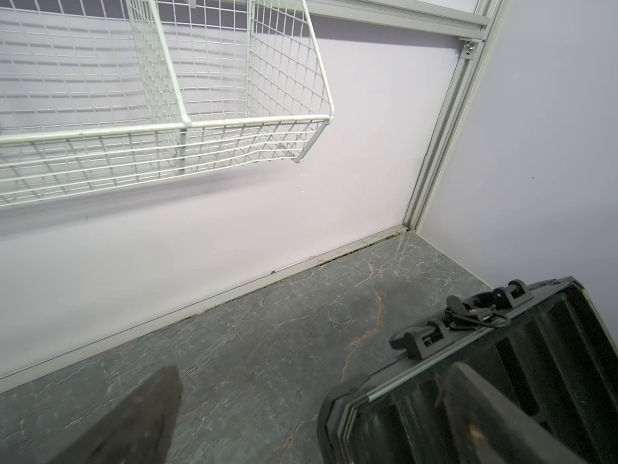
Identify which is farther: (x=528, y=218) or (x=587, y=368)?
(x=528, y=218)

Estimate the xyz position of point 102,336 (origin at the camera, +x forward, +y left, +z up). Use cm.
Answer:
(37.5, 28.9, -13.7)

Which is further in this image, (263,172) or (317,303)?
(317,303)

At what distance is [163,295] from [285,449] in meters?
0.256

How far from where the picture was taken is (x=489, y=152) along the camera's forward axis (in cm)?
53.1

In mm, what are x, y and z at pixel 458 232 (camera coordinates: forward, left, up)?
(604, -331, -1)

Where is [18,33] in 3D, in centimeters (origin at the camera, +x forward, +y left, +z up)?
(20.4, 22.6, 14.4)

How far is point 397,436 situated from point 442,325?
0.287ft

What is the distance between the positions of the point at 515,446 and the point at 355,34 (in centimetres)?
43.9

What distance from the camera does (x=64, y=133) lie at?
124 mm

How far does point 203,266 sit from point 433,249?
48.1 cm

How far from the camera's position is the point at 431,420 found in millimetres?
225

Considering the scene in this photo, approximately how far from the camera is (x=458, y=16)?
16.15 inches

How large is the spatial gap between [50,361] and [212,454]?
24.2 cm

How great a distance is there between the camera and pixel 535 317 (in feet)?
0.923

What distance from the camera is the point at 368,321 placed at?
17.25 inches

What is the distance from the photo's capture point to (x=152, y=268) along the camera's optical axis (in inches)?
14.81

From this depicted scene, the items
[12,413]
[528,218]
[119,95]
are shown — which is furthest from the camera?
[528,218]

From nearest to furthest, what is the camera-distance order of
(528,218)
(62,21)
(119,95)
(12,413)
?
(62,21) < (119,95) < (12,413) < (528,218)

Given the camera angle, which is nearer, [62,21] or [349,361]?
[62,21]

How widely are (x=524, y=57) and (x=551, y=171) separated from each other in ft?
0.614

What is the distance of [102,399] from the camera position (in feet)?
1.029

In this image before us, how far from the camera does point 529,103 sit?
46.5 centimetres
